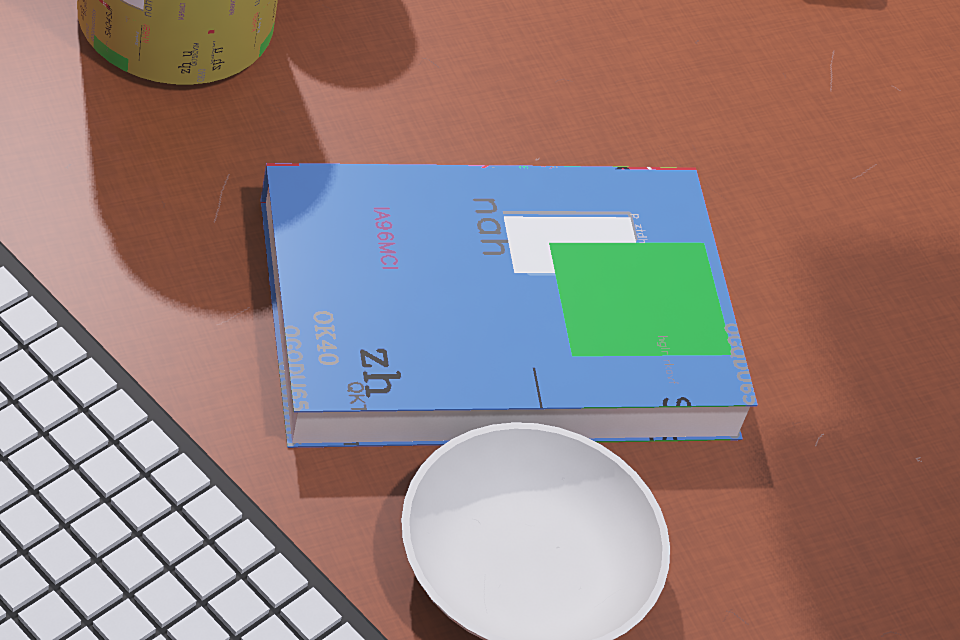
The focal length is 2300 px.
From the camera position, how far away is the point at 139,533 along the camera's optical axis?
0.86 m

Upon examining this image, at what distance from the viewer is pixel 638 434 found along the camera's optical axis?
0.94 meters

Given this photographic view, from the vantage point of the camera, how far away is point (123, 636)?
2.724ft

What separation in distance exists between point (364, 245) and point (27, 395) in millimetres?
155

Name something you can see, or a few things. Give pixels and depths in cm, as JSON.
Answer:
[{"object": "bowl", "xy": [535, 535], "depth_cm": 90.4}]

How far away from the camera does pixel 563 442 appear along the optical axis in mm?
914

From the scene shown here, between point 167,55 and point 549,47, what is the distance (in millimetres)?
186

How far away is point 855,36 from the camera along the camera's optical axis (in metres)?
1.12

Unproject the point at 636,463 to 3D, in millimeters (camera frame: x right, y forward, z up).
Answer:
(64, 940, -59)

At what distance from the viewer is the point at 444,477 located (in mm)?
901

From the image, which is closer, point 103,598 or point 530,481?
point 103,598

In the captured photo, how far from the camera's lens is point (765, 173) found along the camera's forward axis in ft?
3.46

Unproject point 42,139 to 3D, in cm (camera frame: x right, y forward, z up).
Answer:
(-18.9, 99.3, 7.8)

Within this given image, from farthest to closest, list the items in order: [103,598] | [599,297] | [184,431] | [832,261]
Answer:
[832,261], [599,297], [184,431], [103,598]

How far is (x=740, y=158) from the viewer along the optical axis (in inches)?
41.67

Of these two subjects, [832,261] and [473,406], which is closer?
[473,406]

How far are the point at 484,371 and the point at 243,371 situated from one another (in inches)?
3.87

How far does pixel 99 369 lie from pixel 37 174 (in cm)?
12.0
